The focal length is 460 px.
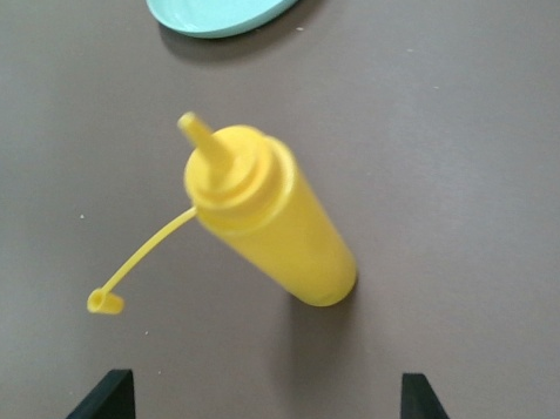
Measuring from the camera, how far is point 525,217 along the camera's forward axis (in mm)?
274

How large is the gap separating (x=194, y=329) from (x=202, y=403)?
0.166 ft

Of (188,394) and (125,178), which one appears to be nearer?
(188,394)

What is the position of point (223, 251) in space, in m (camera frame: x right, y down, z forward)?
(-0.042, 0.032, 0.343)

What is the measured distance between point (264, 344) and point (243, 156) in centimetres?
16.8

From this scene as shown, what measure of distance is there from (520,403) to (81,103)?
463 millimetres

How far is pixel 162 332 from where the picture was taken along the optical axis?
0.333 metres

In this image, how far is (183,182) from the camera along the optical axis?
0.384 m

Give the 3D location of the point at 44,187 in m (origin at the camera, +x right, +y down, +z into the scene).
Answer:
(-0.226, -0.021, 0.444)

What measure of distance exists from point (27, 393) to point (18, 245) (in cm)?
13.7

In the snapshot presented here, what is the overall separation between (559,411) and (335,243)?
0.484ft

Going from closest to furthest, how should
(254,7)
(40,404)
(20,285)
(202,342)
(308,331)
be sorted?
(308,331) < (202,342) < (40,404) < (20,285) < (254,7)

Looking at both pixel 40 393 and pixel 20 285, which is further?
pixel 20 285

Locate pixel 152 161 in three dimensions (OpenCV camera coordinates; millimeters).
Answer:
(-113, -42, 408)

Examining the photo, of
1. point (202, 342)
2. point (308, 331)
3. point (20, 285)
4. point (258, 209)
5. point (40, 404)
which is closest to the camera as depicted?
point (258, 209)

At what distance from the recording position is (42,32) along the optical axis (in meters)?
0.560

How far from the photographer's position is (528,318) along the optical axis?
0.824 ft

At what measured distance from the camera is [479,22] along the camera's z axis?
34.5 centimetres

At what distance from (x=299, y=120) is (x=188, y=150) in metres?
0.102

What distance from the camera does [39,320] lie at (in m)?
0.379

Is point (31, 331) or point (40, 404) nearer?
point (40, 404)

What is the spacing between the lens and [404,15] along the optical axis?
1.228 ft

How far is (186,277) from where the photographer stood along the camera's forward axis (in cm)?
34.6
